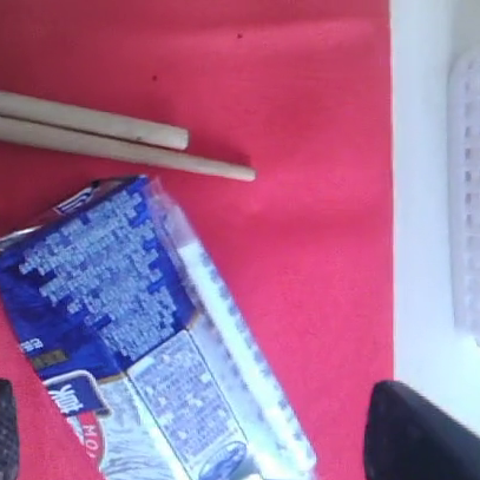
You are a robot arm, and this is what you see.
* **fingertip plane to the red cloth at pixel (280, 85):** 4.2 in
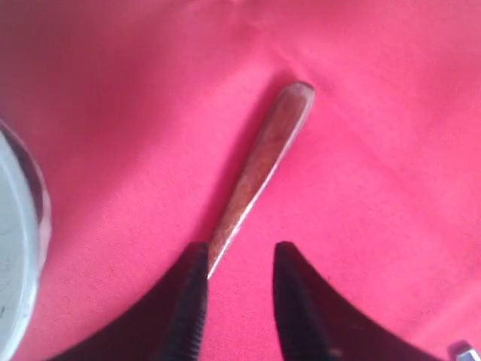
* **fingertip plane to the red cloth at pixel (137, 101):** 2.2 in
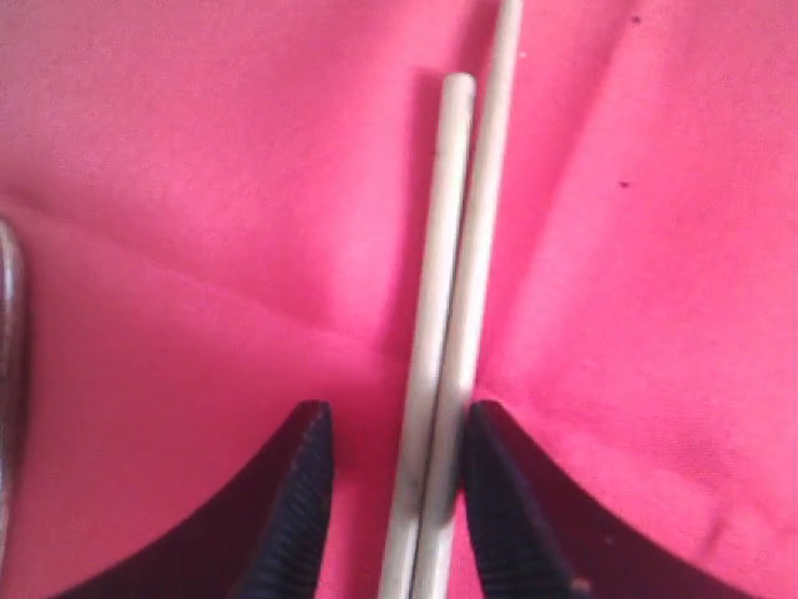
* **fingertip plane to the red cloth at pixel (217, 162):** 1.2 in
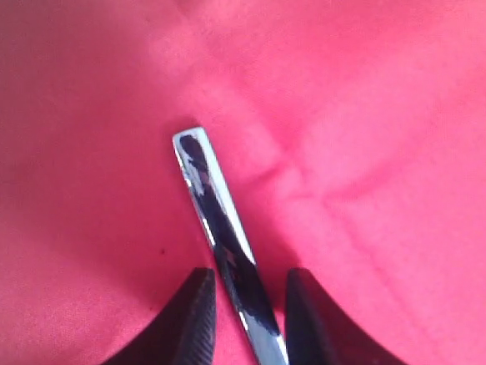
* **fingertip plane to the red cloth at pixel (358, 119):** 0.6 in
